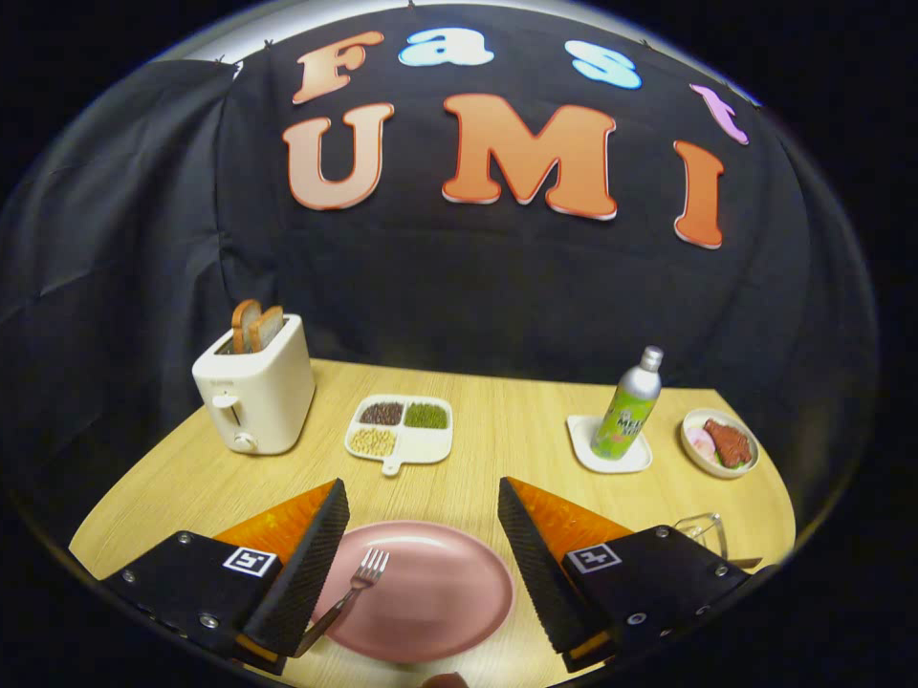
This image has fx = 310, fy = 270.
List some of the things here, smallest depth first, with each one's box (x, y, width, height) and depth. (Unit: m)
- fork: [293, 548, 97, 109], 0.251 m
- green bottle: [591, 346, 72, 115], 0.338 m
- white toaster: [192, 314, 123, 141], 0.358 m
- bread slice: [247, 305, 36, 47], 0.404 m
- bread slice: [231, 299, 30, 55], 0.416 m
- orange letter: [443, 94, 174, 126], 0.432 m
- white divided plate: [343, 395, 110, 82], 0.439 m
- white divided plate: [566, 416, 86, 57], 0.476 m
- orange letter: [282, 103, 112, 107], 0.611 m

